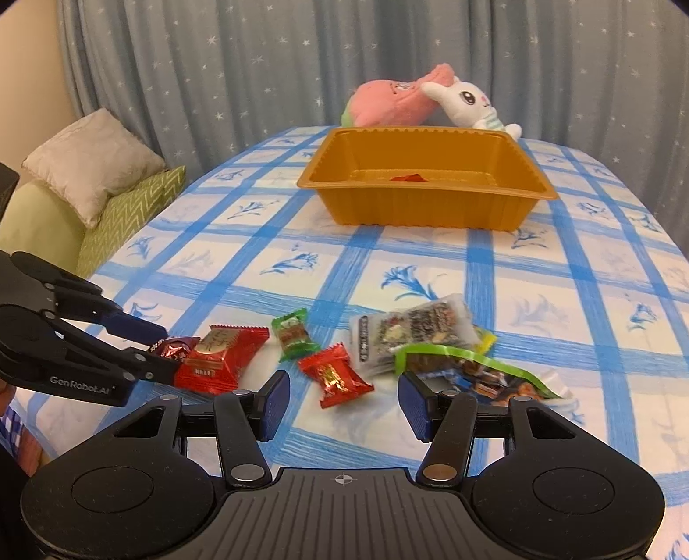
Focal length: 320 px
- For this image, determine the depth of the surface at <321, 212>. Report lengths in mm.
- 401 millimeters.
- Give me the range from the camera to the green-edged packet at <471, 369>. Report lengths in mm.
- 174 millimeters.
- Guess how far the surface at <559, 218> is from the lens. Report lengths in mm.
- 355 millimeters.
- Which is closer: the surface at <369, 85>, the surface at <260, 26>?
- The surface at <369, 85>.
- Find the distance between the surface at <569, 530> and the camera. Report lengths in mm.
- 32 millimeters.
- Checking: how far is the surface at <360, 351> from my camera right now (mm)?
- 214 millimeters.
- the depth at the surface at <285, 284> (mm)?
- 297 millimeters.
